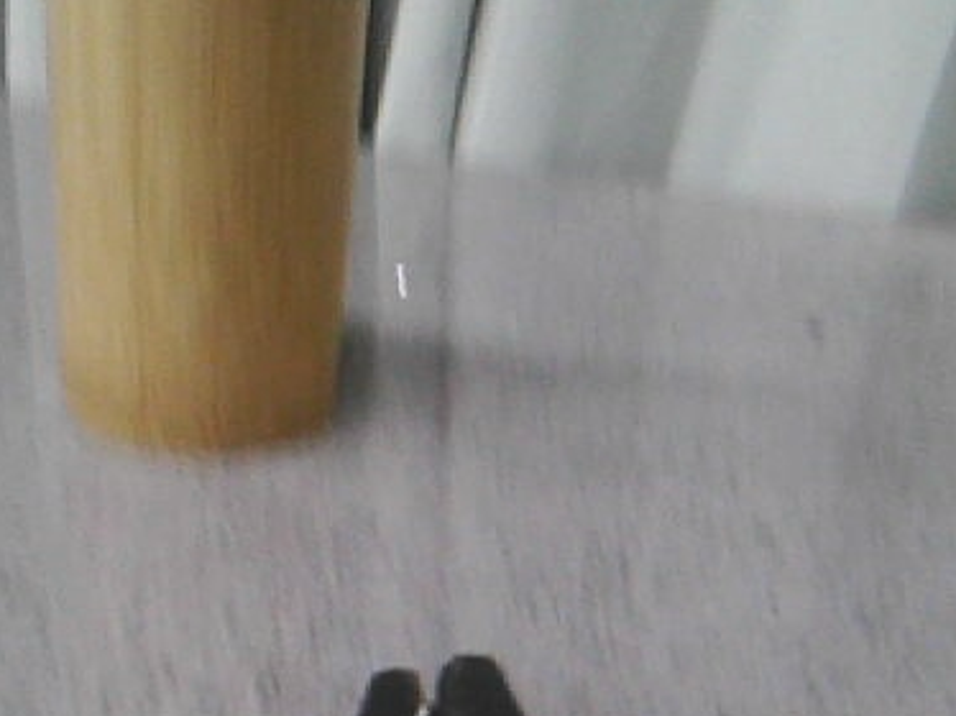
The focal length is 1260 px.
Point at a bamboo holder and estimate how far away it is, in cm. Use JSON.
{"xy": [205, 21], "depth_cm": 28.9}
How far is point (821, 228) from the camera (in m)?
0.627
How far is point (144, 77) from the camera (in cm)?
29.4
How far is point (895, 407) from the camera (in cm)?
43.3
